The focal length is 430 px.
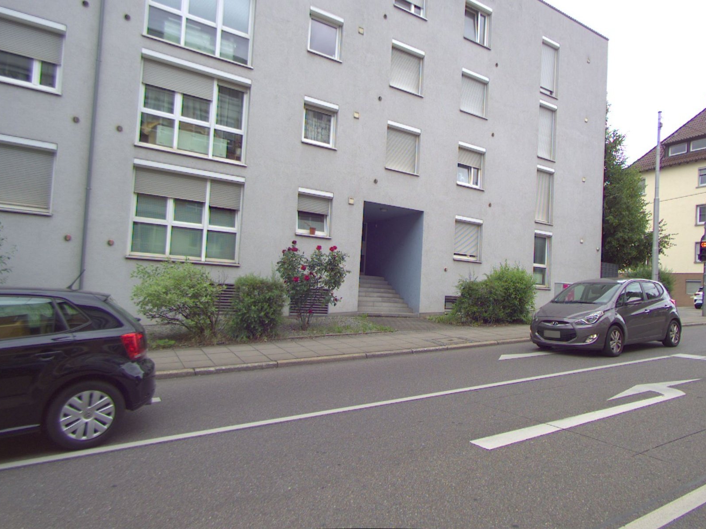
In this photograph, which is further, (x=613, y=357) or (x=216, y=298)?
(x=216, y=298)

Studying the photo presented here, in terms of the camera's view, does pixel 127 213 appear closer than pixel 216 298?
Yes

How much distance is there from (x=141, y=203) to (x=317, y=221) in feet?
16.3

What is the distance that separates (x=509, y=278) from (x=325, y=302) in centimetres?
590

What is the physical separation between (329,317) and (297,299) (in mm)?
1807

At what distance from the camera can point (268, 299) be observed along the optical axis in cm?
1015

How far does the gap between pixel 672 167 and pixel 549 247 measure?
83.4 feet

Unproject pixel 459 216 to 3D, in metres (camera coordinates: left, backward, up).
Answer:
(-4.05, -16.39, 1.76)

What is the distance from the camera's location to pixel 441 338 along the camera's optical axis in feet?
34.0

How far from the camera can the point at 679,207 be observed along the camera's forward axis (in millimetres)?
34626

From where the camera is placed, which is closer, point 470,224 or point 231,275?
point 231,275

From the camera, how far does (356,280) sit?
1424 centimetres

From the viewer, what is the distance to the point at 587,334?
8.82 meters

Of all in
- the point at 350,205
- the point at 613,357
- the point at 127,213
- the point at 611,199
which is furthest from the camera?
the point at 611,199

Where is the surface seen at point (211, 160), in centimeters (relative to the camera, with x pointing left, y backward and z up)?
(386, -1206, 272)

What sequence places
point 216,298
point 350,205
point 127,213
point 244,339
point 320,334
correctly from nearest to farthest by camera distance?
1. point 244,339
2. point 320,334
3. point 127,213
4. point 216,298
5. point 350,205

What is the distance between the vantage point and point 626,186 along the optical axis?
2148 centimetres

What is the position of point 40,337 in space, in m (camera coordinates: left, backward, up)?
(2.72, -3.90, -0.61)

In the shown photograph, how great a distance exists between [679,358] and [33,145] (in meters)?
14.3

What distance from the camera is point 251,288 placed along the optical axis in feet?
32.8

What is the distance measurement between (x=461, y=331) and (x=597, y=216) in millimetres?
13492

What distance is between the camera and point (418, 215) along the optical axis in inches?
613

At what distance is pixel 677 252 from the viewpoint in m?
34.5
